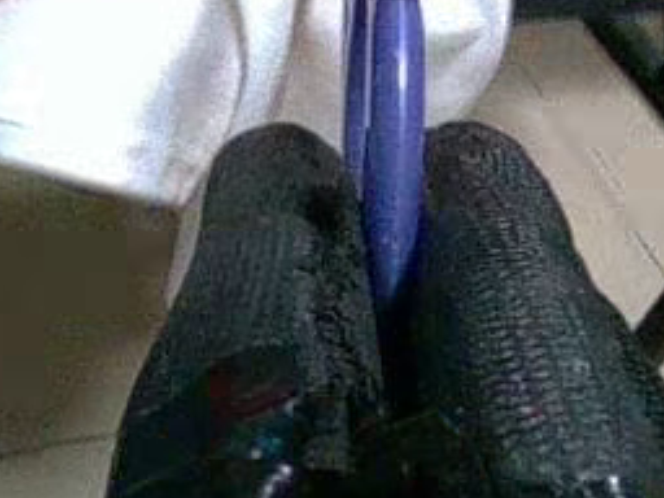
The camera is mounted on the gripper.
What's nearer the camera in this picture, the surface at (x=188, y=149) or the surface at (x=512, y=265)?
the surface at (x=512, y=265)
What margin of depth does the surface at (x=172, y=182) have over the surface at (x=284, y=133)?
15.7 centimetres
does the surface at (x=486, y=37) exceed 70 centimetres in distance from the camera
no
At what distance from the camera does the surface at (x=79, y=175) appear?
23.5 centimetres
